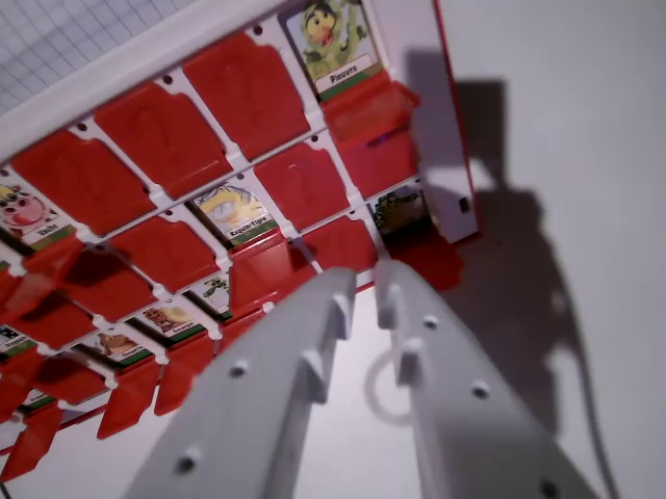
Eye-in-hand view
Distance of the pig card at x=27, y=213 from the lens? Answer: Somewhere near 0.130 m.
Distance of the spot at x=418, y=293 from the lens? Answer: Somewhere near 0.089 m.
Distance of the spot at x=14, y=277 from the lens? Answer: Somewhere near 0.135 m.
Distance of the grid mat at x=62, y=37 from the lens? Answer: Somewhere near 0.098 m.
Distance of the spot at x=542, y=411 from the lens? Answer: Somewhere near 0.185 m.
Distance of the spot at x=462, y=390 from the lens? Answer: Somewhere near 0.061 m.
